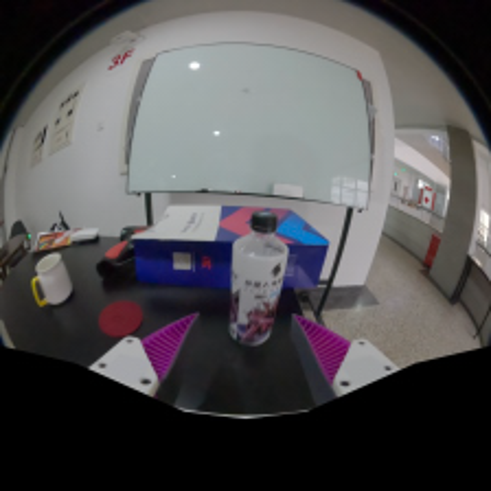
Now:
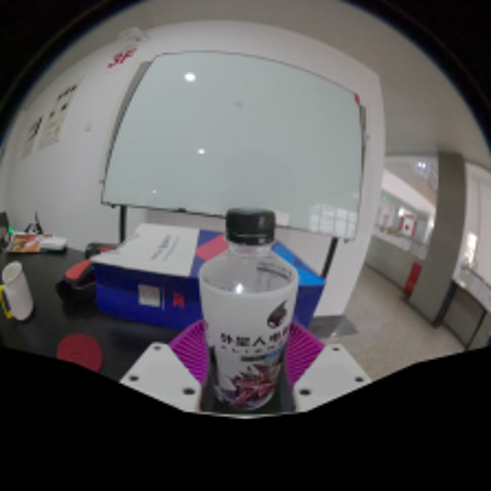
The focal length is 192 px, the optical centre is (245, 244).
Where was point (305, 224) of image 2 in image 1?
[323, 196]
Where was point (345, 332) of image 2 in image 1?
[366, 302]
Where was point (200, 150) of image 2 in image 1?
[214, 132]
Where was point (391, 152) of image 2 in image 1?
[401, 124]
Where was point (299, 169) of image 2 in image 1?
[309, 145]
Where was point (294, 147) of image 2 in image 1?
[303, 125]
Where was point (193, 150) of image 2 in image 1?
[209, 135]
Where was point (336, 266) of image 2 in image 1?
[355, 236]
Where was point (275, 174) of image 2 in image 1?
[287, 151]
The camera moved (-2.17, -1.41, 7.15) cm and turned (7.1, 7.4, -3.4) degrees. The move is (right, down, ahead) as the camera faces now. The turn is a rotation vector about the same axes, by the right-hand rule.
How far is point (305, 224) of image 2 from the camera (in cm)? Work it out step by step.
Same point in image 1: (323, 196)
Lens distortion: too large to triangulate
Estimated depth ~ 82.3 cm
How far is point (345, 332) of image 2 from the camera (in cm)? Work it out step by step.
Same point in image 1: (366, 302)
Lens distortion: too large to triangulate
Estimated depth ~ 153.1 cm
